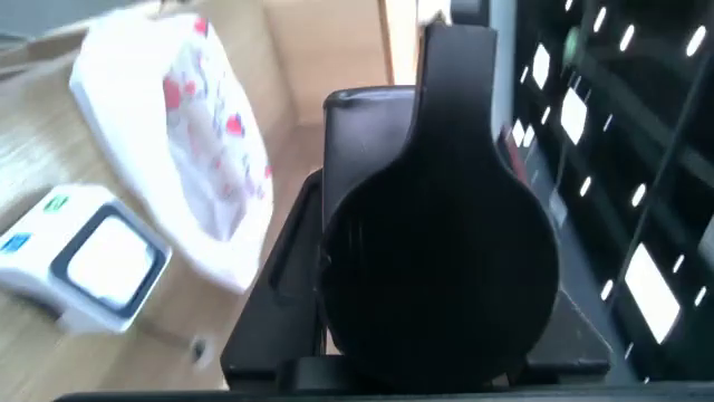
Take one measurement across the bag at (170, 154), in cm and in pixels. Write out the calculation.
Physical span ≈ 18.2 cm
Edges: (123, 179), (252, 114)
Span in pixels = √((252 − 123)² + (179 − 114)²) = 144 px
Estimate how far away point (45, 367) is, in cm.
30.8
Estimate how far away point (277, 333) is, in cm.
7.3
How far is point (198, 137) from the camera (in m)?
0.52
